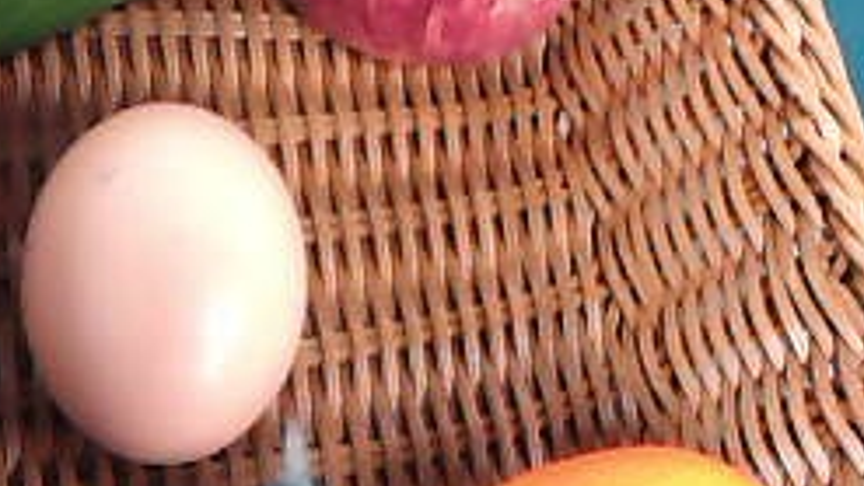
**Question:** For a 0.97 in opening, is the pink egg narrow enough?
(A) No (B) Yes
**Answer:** (A) No

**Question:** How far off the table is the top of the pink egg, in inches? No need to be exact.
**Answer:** 2 in

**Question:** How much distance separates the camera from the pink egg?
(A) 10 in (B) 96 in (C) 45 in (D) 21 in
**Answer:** (A) 10 in

